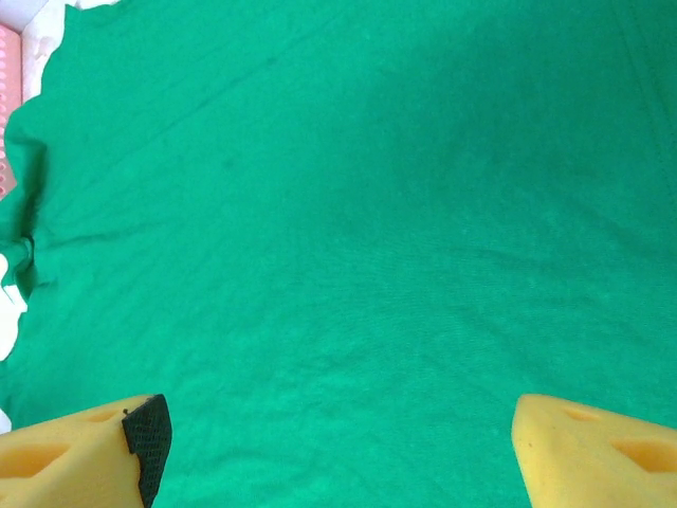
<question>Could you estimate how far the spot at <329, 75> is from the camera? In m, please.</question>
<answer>roughly 0.253 m</answer>
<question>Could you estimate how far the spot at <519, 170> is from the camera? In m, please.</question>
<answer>roughly 0.189 m</answer>
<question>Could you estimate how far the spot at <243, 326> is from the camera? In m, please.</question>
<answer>roughly 0.271 m</answer>
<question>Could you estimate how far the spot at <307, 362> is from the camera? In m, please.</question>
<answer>roughly 0.242 m</answer>
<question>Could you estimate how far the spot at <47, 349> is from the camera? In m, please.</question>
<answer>roughly 0.410 m</answer>
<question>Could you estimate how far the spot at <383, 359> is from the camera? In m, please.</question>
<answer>roughly 0.216 m</answer>
